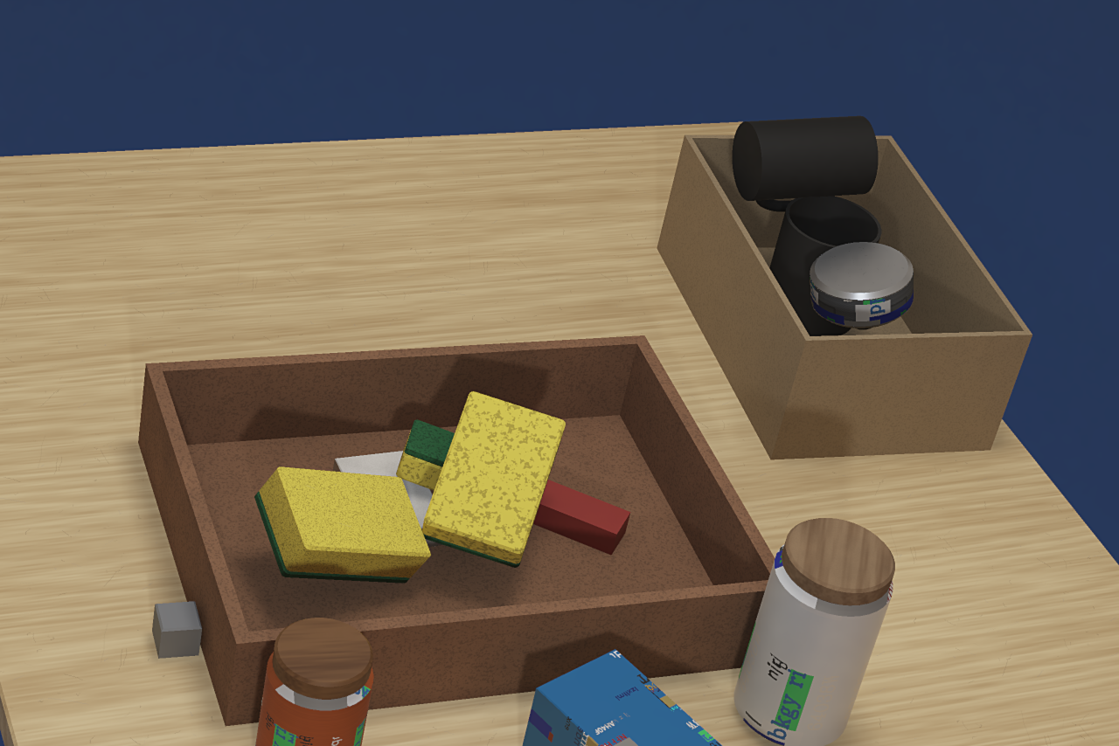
### What's the front-to-back distance from the jar seen at (x=316, y=686) to the surface at (x=712, y=128), relative to the camera in feet? Round it. Answer in a sentence.
Along the optical axis, the surface at (x=712, y=128) lies beyond the jar seen at (x=316, y=686) by 3 feet.

### Estimate the camera's range to the surface at (x=851, y=109). Use feet. Round it. Answer in a sentence.
The surface at (x=851, y=109) is at a depth of 14 feet.

### i need the depth for the can seen at (x=861, y=285)
Use feet. Round it. Answer in a sentence.
The estimated depth of the can seen at (x=861, y=285) from the camera is 6 feet.

